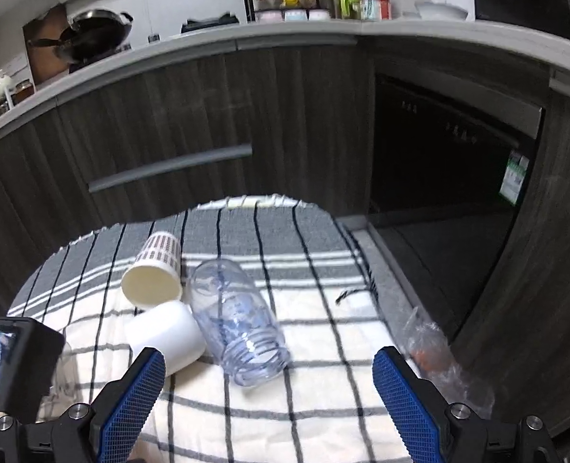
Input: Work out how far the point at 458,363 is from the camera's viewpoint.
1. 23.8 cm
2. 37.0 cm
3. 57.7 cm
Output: 3
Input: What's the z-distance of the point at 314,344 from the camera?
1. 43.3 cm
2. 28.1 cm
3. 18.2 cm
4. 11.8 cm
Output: 2
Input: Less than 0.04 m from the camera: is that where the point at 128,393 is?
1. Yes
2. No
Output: 2
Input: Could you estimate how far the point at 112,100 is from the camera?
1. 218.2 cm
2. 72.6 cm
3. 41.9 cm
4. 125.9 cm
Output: 2
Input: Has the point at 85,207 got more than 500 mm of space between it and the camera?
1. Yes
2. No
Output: 1
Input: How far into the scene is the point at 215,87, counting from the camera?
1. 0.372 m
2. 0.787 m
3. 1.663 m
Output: 2
